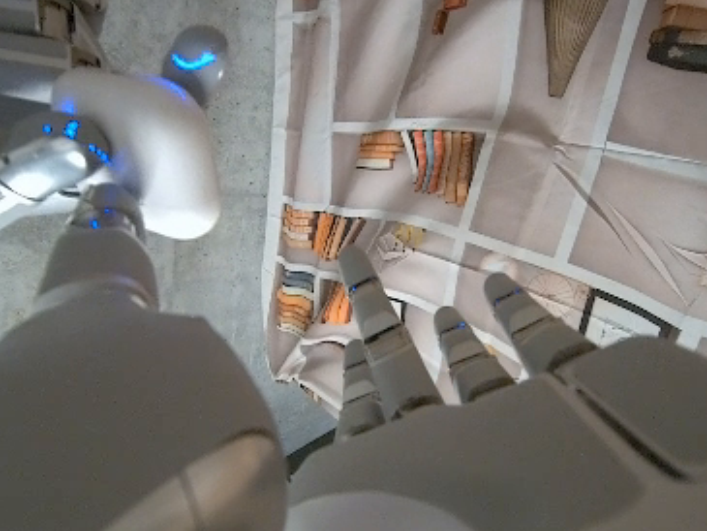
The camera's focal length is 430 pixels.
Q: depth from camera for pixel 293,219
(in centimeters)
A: 102.0
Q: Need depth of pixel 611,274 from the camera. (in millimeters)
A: 575
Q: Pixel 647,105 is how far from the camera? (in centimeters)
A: 53.1
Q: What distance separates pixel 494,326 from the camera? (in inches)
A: 26.7
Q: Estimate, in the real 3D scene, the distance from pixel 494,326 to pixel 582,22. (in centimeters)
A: 39.3
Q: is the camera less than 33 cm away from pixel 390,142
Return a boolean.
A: false
